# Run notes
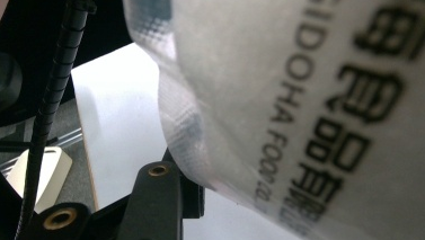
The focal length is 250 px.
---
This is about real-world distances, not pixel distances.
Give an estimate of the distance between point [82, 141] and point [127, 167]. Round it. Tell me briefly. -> approx 1.12 m
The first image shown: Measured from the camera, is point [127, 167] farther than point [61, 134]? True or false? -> false
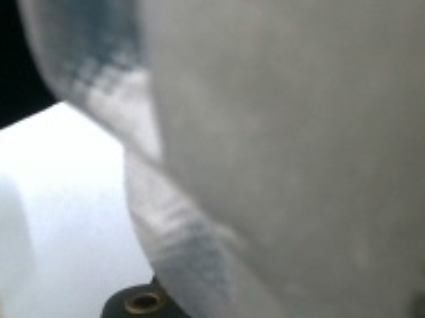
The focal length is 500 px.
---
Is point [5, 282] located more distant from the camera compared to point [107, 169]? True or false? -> false
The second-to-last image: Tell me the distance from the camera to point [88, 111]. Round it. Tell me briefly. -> 0.30 m, roughly.
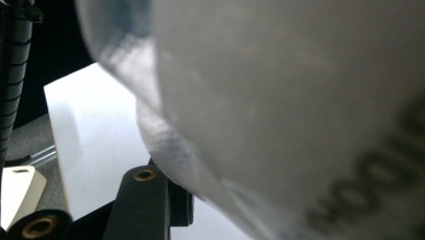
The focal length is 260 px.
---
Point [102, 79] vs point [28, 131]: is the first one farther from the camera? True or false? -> false
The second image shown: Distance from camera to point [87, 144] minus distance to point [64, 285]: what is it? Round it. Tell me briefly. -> Around 0.08 m deeper.
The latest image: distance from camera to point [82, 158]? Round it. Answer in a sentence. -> Its depth is about 0.27 m.
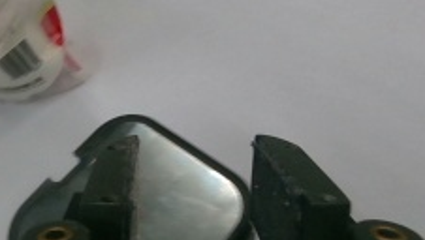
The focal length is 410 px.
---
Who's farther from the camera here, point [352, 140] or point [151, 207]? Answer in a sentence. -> Point [352, 140] is further.
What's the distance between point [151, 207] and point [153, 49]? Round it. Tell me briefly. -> Approximately 0.19 m.
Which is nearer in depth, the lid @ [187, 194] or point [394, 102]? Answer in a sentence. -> It's the lid @ [187, 194].
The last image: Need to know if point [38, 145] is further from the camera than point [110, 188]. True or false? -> true
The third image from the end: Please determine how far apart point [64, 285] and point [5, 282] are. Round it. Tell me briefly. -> Roughly 0.04 m in a straight line.
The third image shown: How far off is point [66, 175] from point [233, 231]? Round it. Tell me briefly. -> Approximately 0.17 m.
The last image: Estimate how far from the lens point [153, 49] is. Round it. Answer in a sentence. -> It's 0.31 m away.
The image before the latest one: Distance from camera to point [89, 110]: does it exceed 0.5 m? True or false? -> false
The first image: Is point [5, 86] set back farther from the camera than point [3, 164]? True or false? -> false
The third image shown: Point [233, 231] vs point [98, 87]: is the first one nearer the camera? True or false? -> true
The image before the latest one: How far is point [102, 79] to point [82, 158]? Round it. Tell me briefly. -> Around 0.12 m, point to point.
